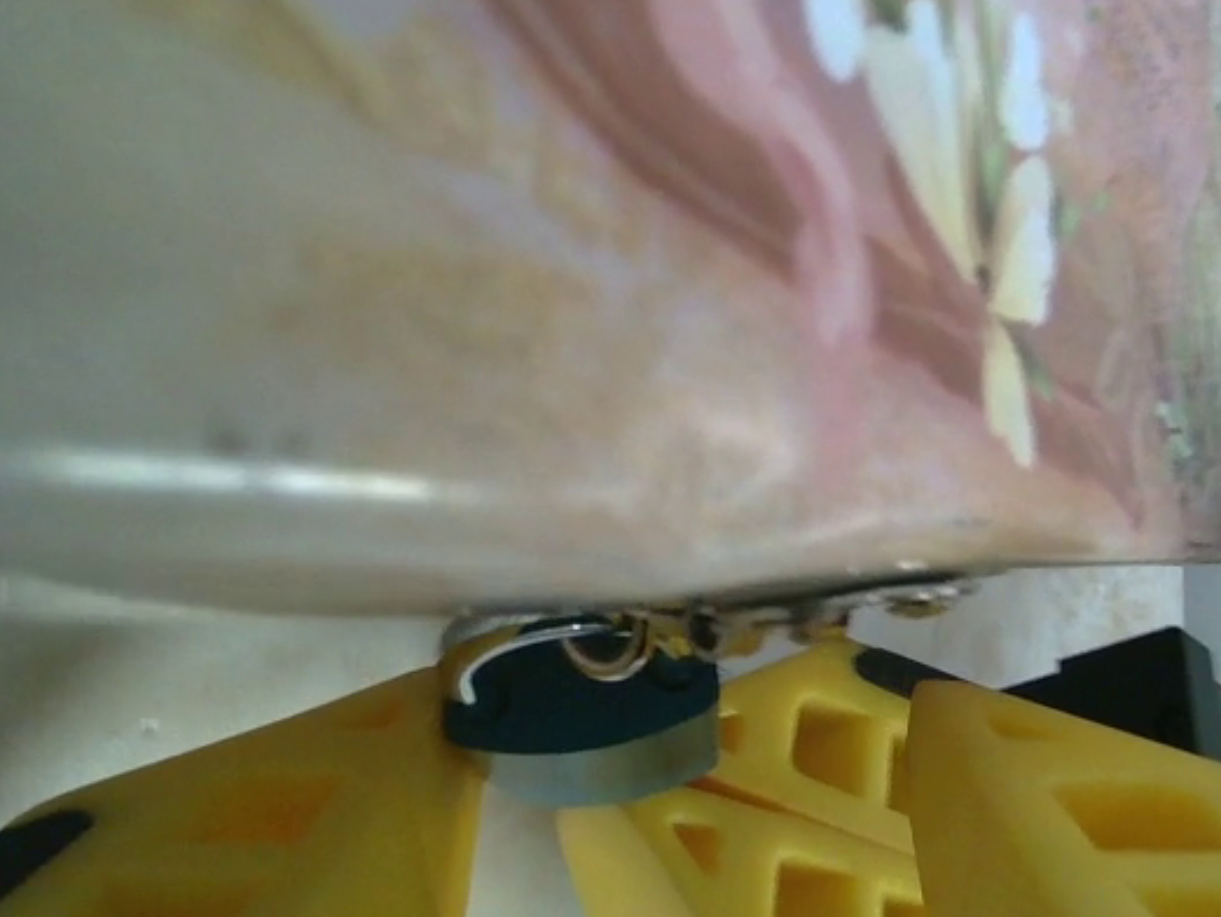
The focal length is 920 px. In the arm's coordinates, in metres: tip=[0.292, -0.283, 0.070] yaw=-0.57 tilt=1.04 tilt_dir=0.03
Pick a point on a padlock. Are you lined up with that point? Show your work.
Padlock: pixel (583, 714)
Going straight down, the gripper lands at: (375, 650)
Error right in the image ≈ -0.018 m, ignoring height (the point only appears right of the landing spot because of the viewpoint)
Error up in the image ≈ 0.005 m, ignoring height (the point only appears below the landing spot because of the viewpoint)
Image right, in the arm's axes = (cos(yaw), sin(yaw)) = (cos(-0.57), sin(-0.57)) = (0.842, -0.540)
Image up, in the arm's axes = (-sin(yaw), cos(yaw)) = (0.540, 0.842)
Move = error right × image right + error up × image up = -0.018 × (0.842, -0.540) + 0.005 × (0.540, 0.842) = (-0.012, 0.014) m
New position = tip + move = (0.292, -0.283) + (-0.012, 0.014) = (0.280, -0.269) m
Length of the move = √((-0.012)² + 0.014²) = 0.018 m
Lined up (within 0.02 m)? 0.018 < 0.02, so yes
